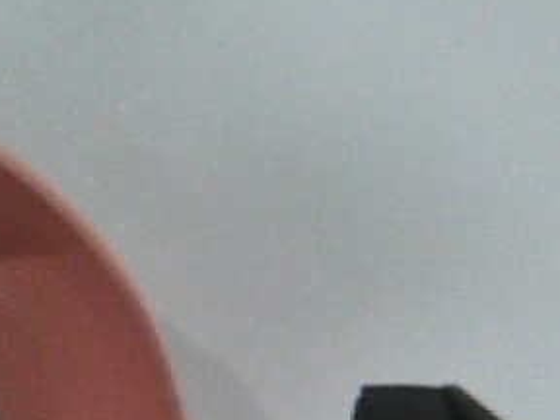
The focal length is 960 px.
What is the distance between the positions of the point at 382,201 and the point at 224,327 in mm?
44

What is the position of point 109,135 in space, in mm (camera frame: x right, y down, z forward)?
(-38, -17, 209)

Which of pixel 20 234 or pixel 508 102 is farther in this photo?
pixel 508 102

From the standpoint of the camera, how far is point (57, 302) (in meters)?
0.197

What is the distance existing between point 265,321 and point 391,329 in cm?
2.7

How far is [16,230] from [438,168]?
0.091 metres

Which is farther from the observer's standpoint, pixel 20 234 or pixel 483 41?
pixel 483 41

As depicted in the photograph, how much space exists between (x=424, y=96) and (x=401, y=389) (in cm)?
11.0

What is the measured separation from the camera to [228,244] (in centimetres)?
21.0

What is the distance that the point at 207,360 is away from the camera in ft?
0.684

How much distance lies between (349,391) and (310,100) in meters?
0.063

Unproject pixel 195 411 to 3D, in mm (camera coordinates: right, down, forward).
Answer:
(-18, 44, 208)

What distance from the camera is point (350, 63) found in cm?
21.2

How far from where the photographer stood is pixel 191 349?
0.208 metres

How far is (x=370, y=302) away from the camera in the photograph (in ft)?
0.692

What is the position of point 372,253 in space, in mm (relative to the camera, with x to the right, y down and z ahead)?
(20, 9, 211)

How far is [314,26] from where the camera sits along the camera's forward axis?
0.695 ft

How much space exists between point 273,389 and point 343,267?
0.031 meters

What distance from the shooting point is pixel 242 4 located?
211 millimetres

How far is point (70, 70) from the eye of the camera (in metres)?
0.209
